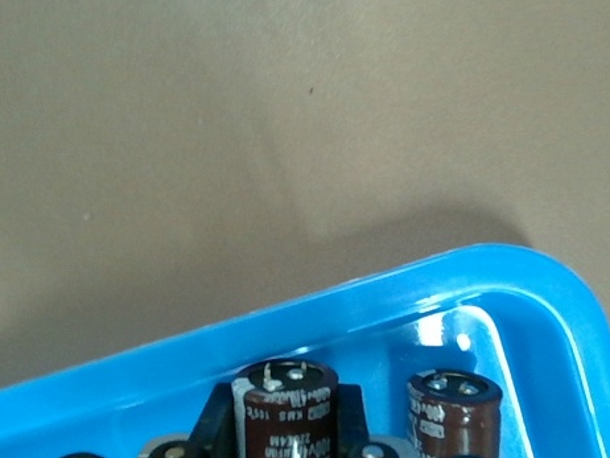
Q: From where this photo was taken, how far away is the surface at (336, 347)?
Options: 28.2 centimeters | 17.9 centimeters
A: 17.9 centimeters
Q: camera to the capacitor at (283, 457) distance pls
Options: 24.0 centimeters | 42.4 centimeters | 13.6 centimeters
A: 13.6 centimeters
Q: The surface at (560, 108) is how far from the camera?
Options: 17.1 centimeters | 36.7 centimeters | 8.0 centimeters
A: 17.1 centimeters
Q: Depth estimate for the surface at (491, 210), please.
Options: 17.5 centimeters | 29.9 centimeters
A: 17.5 centimeters
